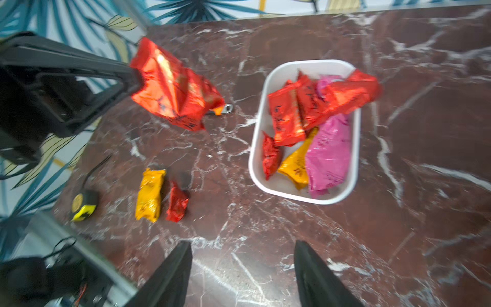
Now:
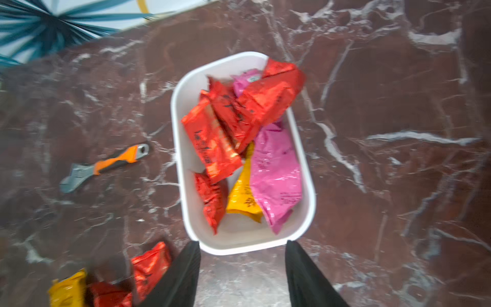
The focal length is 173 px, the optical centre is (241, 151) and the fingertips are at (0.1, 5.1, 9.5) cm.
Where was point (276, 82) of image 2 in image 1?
[356, 86]
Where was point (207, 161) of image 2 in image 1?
[277, 128]
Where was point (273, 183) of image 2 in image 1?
[323, 161]
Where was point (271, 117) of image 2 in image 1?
[342, 110]
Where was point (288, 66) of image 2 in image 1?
[371, 78]
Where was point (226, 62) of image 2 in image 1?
[318, 63]
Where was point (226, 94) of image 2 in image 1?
[310, 86]
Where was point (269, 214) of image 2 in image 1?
[312, 181]
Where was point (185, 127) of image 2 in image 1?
[269, 100]
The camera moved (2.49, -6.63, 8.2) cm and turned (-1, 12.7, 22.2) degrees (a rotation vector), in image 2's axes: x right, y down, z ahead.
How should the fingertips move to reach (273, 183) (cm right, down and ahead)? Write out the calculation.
Same point in image 1: (323, 161)
Lens distortion: small
Without the rotation = (323, 161) rotated by (1, -12.7, -22.2) degrees = (278, 135)
Disparity in y = 135 − 183 = -48 px
Pixels from centre = 135 − 151 = -16 px
Depth = (focal length × move down − pixels from centre × move ahead) / disparity = (173 × (-6.63) − (-16) × 8.2) / (-48) = (-1146.99 − (-131.2)) / (-48) = -1015.79 / (-48) = 21.2 cm
Right of the camera ≈ 3.9 cm
Down from the camera ≈ 3.7 cm
Offset = (right, down, depth) − fingertips = (3.9, 3.7, 21.2) − (0.1, 5.1, 9.5) = (3.8, -1.4, 11.7) cm
Between the fingers? no
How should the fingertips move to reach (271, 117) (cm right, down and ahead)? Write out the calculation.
Same point in image 1: (342, 110)
Lens distortion: small
Without the rotation = (342, 110) rotated by (1, -12.7, -22.2) degrees = (276, 85)
Disparity in y = 85 − 117 = -32 px
Pixels from centre = 85 − 151 = -66 px
Depth = (focal length × move down − pixels from centre × move ahead) / disparity = (173 × (-6.63) − (-66) × 8.2) / (-32) = (-1146.99 − (-541.2)) / (-32) = -605.79 / (-32) = 18.9 cm
Right of the camera ≈ 3.3 cm
Down from the camera ≈ -3.5 cm
Offset = (right, down, depth) − fingertips = (3.3, -3.5, 18.9) − (0.1, 5.1, 9.5) = (3.2, -8.6, 9.4) cm
Between the fingers? no
